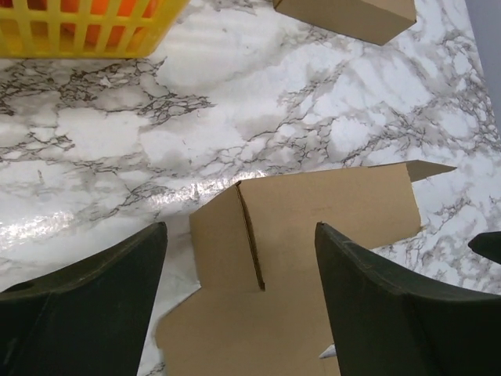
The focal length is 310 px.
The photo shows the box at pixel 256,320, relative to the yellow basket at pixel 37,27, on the right.
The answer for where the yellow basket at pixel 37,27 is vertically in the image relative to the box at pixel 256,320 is up.
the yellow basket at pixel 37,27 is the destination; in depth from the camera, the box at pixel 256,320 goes closer
